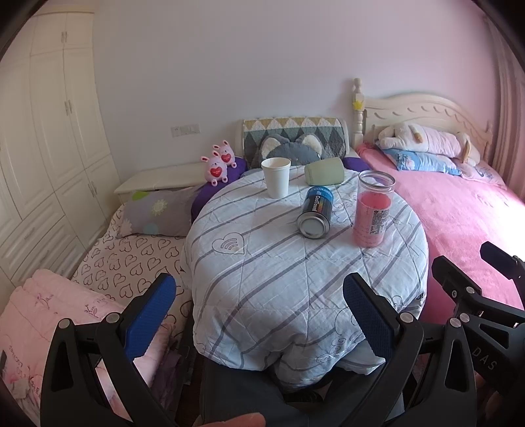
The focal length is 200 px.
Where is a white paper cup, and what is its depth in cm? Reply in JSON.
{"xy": [276, 177], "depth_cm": 48.8}
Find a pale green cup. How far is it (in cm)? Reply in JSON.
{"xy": [324, 171], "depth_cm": 53.4}
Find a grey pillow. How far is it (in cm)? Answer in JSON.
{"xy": [292, 148], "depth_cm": 110.9}
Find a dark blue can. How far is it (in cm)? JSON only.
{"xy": [316, 212], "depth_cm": 35.9}
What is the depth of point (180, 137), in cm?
149.6
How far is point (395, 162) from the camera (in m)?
0.992
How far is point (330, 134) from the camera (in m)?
1.167
